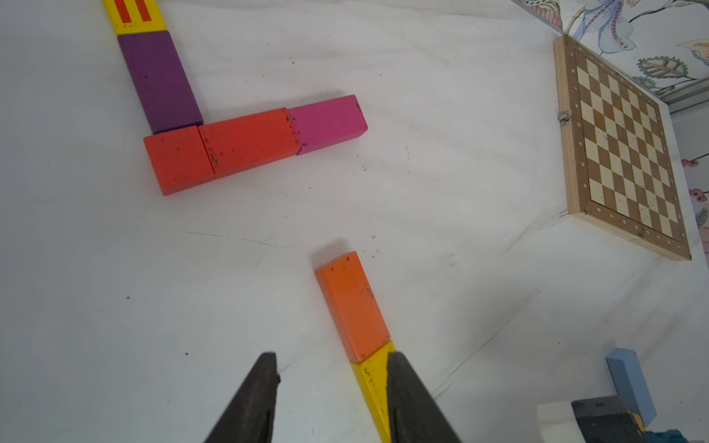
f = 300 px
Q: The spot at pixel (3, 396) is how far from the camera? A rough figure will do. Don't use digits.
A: thirteen centimetres
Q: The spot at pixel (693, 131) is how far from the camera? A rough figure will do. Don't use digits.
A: sixty-one centimetres
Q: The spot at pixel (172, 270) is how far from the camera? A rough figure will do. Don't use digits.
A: seventeen centimetres
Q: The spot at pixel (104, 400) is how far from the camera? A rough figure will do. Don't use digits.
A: fifteen centimetres
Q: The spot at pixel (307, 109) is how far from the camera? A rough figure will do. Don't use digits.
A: twenty-one centimetres
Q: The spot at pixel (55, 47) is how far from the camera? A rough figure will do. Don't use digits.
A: sixteen centimetres
